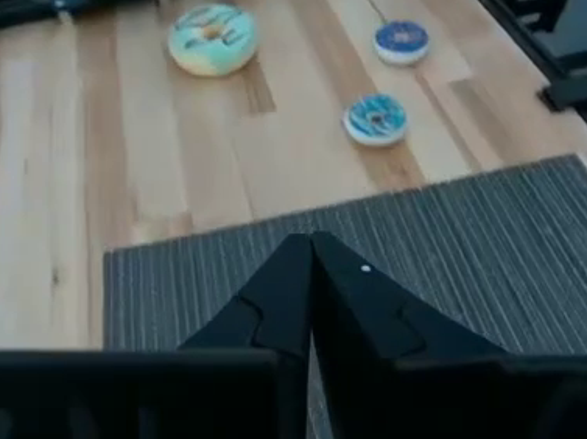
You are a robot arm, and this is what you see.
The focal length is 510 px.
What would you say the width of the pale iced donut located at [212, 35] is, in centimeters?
8.1 cm
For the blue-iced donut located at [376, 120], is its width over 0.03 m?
Yes
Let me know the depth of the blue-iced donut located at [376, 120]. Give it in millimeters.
397 mm
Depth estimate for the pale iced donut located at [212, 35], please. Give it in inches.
18.1 in
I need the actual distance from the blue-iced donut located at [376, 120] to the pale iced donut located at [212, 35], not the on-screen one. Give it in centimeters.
17.2 cm
